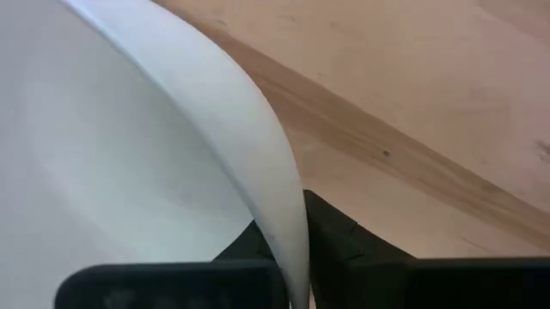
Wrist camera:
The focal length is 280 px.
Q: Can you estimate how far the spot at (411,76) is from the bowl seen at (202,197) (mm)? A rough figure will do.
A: About 95 mm
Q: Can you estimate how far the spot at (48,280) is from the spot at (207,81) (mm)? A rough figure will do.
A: About 136 mm
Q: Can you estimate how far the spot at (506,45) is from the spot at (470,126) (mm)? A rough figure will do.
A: About 27 mm
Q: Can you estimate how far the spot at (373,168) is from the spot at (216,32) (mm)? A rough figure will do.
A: About 83 mm
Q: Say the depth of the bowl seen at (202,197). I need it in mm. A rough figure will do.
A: About 122 mm
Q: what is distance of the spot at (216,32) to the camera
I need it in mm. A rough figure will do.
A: About 109 mm
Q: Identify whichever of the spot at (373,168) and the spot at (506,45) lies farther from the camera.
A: The spot at (373,168)
